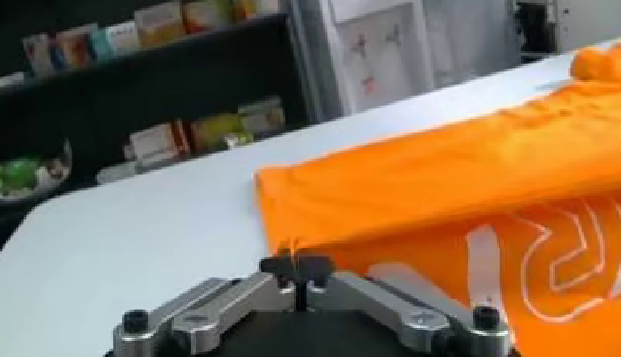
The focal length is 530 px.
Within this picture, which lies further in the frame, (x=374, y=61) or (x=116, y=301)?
(x=374, y=61)

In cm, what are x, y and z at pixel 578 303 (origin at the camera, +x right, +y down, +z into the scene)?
(12.8, 5.9, 27.0)

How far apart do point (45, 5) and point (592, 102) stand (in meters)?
1.700

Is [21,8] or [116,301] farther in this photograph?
[21,8]

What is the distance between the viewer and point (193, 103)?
6.005 feet

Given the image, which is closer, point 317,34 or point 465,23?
point 317,34

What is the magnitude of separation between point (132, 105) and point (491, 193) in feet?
5.332

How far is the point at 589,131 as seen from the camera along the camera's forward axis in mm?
437

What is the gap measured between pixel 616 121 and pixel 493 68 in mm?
1705

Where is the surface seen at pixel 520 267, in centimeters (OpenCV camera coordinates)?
(11.2, 4.7, 29.9)

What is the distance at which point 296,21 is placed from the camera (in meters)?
1.675

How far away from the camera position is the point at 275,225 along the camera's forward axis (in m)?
0.399

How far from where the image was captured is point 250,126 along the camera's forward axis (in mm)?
1795

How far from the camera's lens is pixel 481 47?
6.603ft

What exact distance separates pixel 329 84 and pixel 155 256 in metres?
1.263

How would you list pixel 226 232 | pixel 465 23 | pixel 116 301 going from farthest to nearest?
pixel 465 23, pixel 226 232, pixel 116 301

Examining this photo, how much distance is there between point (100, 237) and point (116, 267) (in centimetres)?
7.2

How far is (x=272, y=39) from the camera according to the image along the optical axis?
70.72 inches

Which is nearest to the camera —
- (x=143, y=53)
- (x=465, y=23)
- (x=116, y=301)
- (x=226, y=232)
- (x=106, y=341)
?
(x=106, y=341)

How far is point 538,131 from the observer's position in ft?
1.505

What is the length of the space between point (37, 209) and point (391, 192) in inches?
15.83

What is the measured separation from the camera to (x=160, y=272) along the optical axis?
0.391m

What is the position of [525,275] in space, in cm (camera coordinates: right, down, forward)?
(11.3, 5.1, 29.4)
